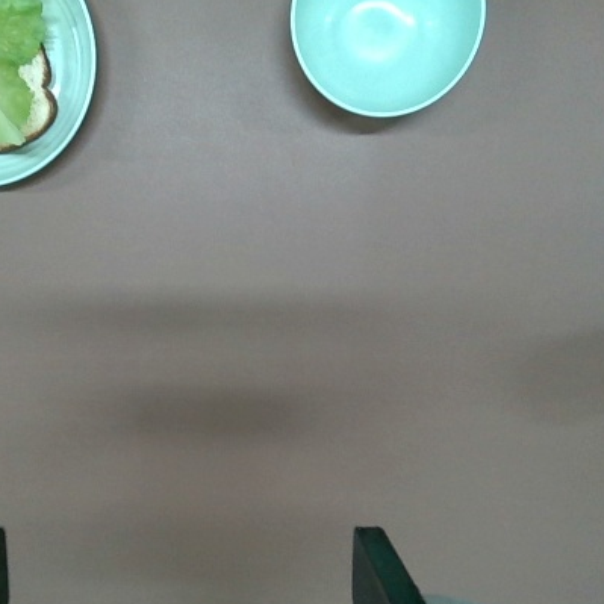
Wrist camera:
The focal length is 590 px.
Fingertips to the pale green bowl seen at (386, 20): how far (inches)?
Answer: 16.7 inches in a straight line.
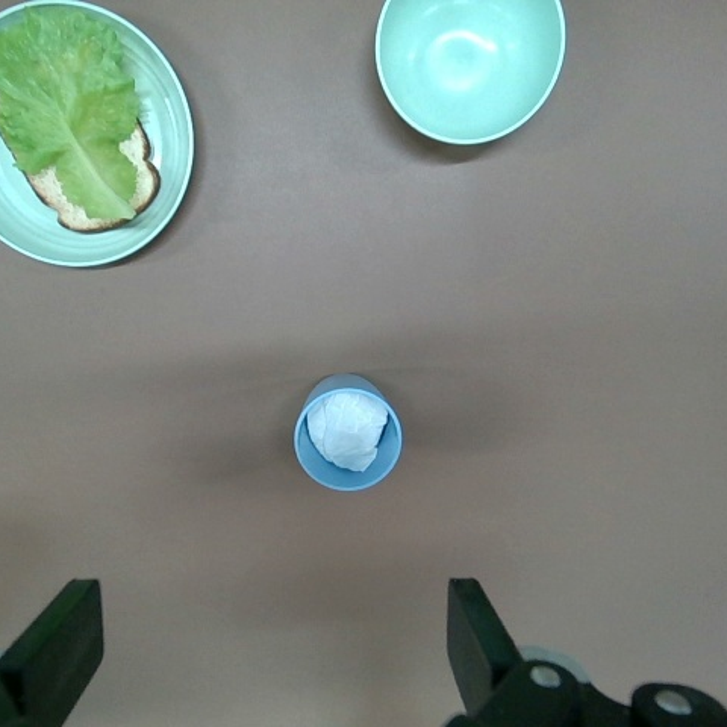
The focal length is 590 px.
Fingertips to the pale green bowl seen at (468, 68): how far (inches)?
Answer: 17.2 inches in a straight line.
